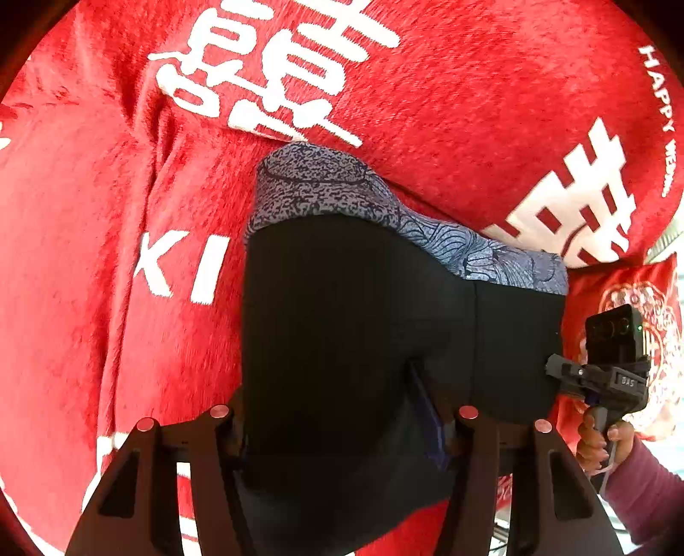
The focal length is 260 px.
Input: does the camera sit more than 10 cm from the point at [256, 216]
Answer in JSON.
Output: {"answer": true}
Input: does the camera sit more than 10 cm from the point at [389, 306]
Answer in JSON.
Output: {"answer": true}
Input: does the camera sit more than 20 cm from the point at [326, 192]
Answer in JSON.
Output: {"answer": false}
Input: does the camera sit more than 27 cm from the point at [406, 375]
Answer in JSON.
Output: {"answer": false}
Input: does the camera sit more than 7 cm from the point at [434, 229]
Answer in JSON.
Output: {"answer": true}
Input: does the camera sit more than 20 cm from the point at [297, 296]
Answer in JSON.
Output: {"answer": false}
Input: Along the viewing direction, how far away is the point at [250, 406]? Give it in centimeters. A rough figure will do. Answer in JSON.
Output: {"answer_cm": 10}
